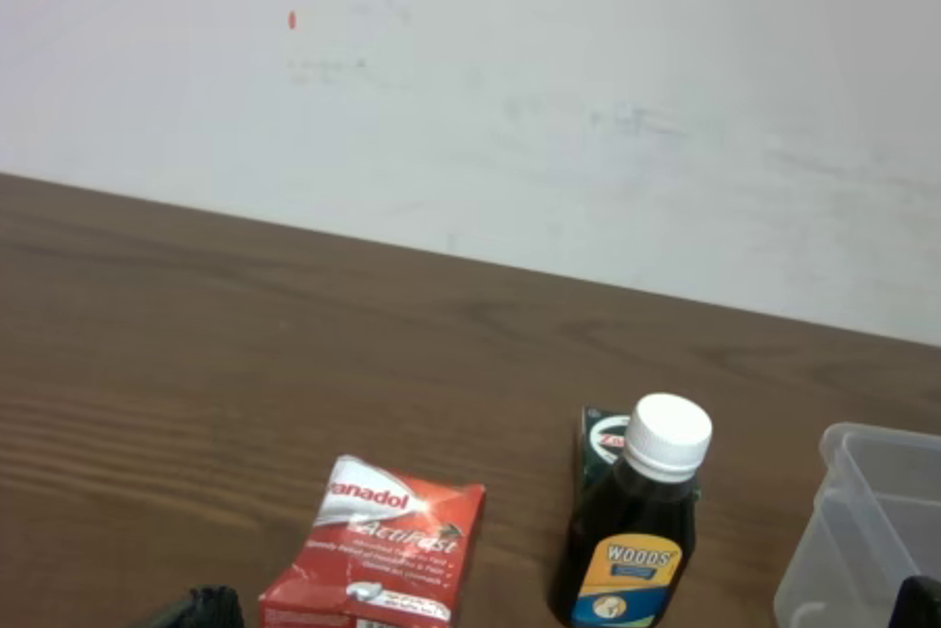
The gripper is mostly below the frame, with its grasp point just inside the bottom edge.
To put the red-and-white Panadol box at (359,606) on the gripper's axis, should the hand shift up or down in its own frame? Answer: To aim directly at the red-and-white Panadol box at (359,606), the end effector must shift, in its own frame, down.
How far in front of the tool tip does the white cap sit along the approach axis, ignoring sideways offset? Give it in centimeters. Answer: To be level with the white cap, the gripper must still advance 14.1 centimetres.
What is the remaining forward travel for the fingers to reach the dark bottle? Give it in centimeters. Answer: The dark bottle lies ahead of the gripper tips, along the gripper axis, by 13.7 centimetres.
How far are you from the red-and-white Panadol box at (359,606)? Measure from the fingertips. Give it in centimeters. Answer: The red-and-white Panadol box lies roughly 17.2 centimetres from the fingertips.
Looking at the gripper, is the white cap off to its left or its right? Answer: To reach the white cap, the hand has to go right.
